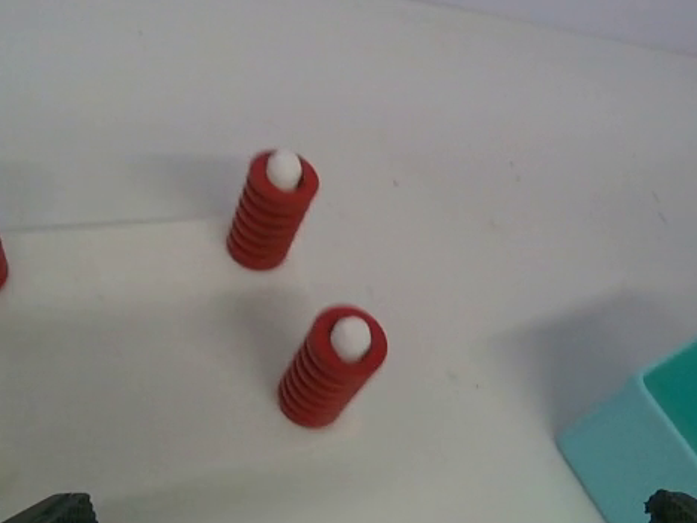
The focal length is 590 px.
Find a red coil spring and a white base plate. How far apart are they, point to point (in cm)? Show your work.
Red coil spring: at (268, 215), depth ≈ 24.1 cm
White base plate: at (116, 374), depth ≈ 22.7 cm
Gap across the image ≈ 8.6 cm
Depth gap = 24.1 − 22.7 = 1.4 cm
Distance = √(gap across the image² + depth gap²) = √(8.6² + 1.4²) = 8.7 cm
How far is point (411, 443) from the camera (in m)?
0.271
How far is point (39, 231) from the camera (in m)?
0.245
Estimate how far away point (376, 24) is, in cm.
43.6
